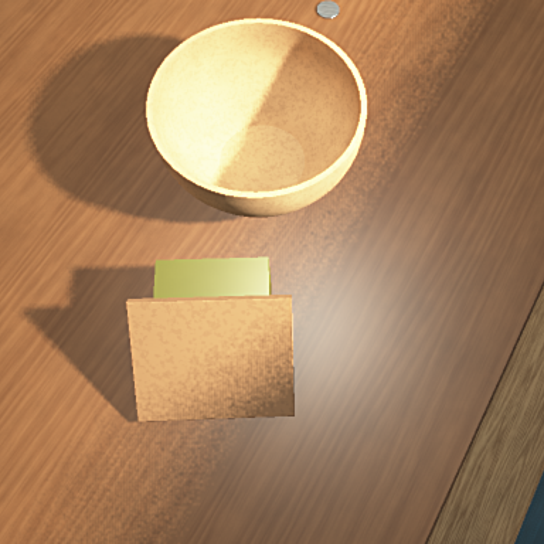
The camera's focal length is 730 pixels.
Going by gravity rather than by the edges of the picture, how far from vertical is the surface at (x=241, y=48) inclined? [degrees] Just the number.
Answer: 11
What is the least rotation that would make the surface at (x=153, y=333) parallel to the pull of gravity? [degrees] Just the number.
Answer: 48
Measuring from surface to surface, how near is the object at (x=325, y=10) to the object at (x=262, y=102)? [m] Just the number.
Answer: 0.106
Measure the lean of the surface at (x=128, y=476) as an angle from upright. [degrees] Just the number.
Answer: 90
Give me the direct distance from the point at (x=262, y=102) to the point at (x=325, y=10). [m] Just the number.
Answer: 0.135
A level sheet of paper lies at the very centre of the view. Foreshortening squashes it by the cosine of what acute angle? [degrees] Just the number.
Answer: 25
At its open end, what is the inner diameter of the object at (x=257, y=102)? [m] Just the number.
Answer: 0.159
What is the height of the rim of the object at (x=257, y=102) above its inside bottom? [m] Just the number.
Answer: 0.080
